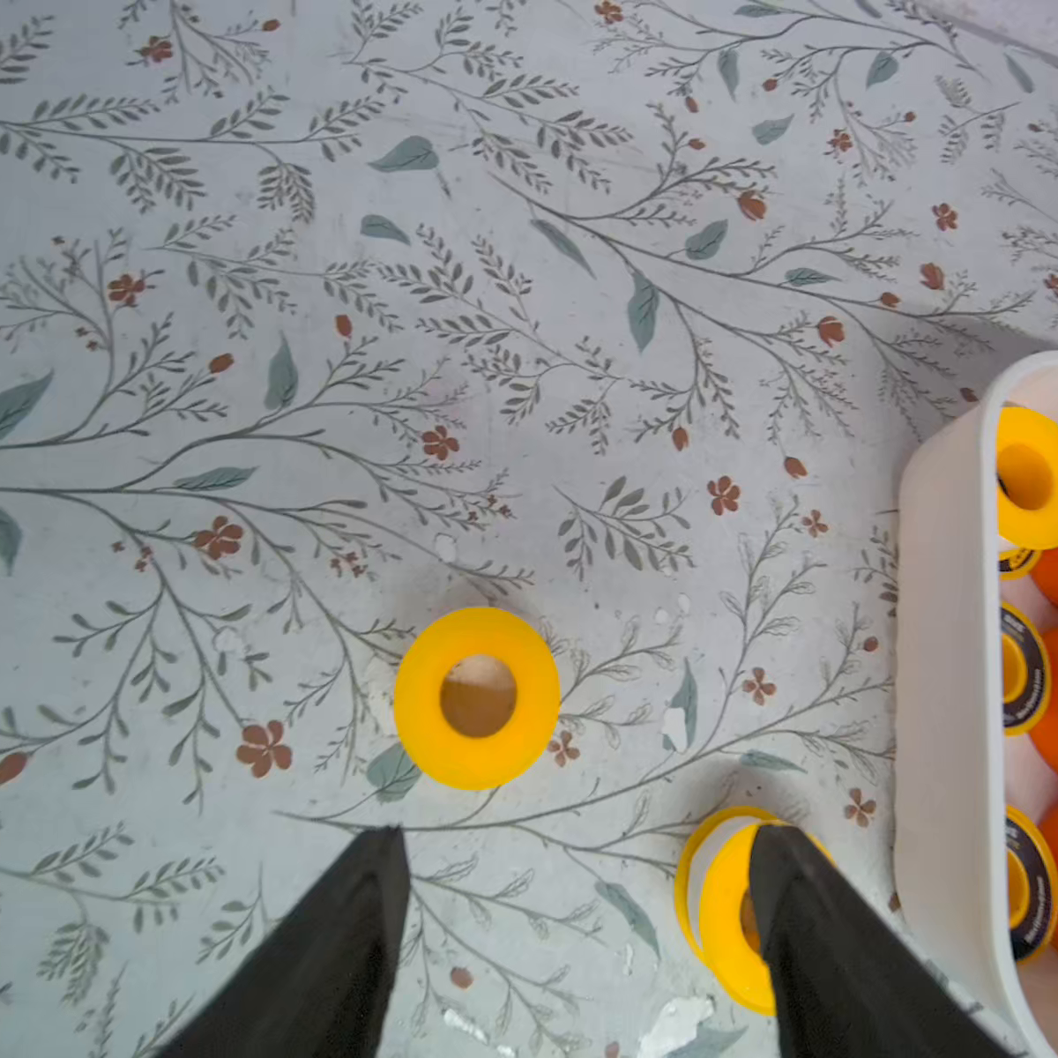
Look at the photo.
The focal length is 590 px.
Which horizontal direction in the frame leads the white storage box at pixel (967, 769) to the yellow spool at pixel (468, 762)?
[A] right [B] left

[B] left

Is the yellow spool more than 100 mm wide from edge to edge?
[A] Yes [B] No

[B] No

